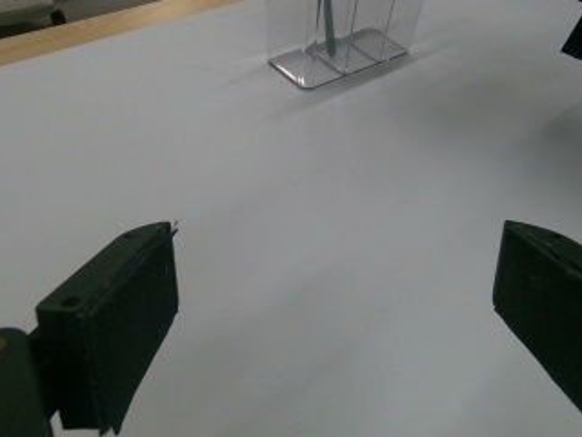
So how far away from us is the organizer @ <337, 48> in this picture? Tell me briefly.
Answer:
311 mm from the camera.
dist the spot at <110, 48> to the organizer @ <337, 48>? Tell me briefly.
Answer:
~206 mm
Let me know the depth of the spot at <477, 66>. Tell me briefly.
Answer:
Maybe 360 mm.
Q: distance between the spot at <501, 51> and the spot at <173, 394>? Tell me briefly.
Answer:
roughly 406 mm
